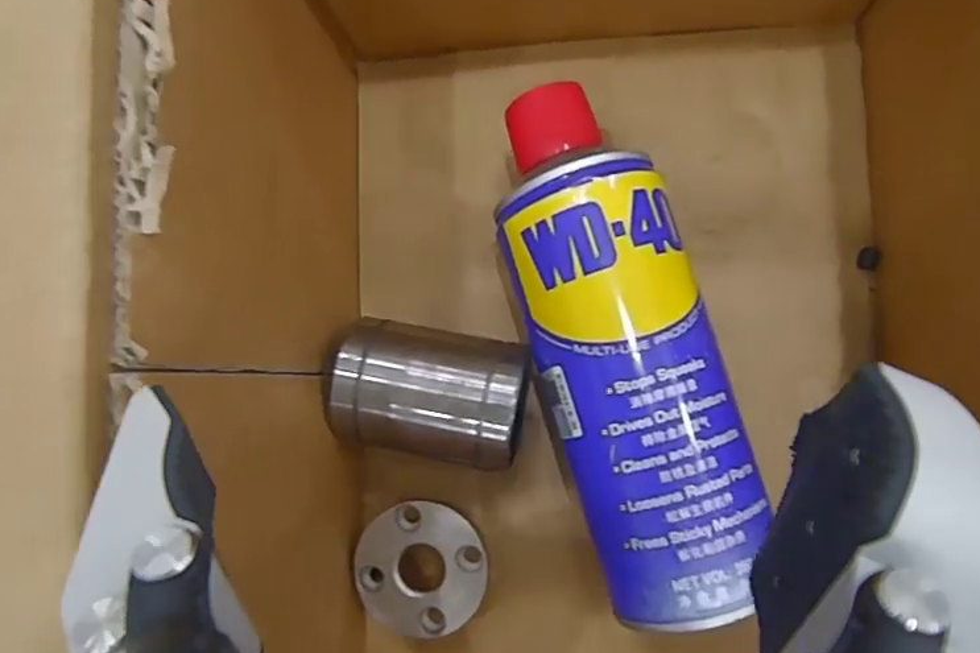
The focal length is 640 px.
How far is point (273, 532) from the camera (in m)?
0.204
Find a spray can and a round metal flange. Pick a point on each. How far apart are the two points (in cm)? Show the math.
Spray can: at (631, 370), depth ≈ 20.6 cm
Round metal flange: at (420, 563), depth ≈ 26.8 cm
Offset across the image ≈ 11.1 cm
Depth offset = 26.8 - 20.6 = 6.2 cm
Total distance = sqrt(offset across the image^2 + depth offset^2) = sqrt(11.1^2 + 6.2^2) = 12.7 cm
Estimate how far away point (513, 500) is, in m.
0.276
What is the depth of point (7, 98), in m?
0.131
